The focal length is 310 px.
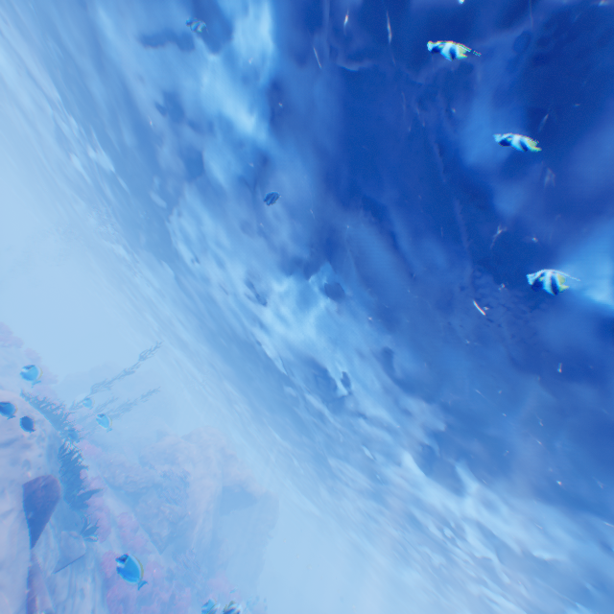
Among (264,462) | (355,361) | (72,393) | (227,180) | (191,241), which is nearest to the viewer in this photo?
(227,180)

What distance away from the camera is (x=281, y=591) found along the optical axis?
52.5 meters

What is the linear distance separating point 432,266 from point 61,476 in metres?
15.3

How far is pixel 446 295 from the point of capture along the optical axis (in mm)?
8234

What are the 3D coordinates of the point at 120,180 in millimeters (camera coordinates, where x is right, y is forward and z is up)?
(-11216, 18453, 7583)

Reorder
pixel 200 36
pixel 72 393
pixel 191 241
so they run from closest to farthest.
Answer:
pixel 200 36, pixel 191 241, pixel 72 393

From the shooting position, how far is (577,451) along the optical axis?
8.42 metres

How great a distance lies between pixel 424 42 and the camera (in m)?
5.49

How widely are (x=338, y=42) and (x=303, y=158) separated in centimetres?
275

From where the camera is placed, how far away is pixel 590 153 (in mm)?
4941

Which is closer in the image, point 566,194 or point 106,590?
point 566,194

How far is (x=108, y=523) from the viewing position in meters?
14.3

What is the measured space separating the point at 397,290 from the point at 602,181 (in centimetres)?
496

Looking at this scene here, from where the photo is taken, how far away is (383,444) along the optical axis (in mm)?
16000

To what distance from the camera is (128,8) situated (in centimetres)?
975

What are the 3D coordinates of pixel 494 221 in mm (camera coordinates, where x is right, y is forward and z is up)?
(3931, 6434, 1799)

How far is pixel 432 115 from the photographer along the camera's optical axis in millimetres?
6062

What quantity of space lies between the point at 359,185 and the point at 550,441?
9056mm

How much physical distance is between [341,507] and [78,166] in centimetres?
3686

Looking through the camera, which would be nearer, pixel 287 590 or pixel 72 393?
pixel 72 393

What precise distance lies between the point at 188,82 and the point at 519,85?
31.2 ft

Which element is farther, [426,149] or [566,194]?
[426,149]

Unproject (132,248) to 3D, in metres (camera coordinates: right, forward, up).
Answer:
(-14.28, 25.17, 4.76)
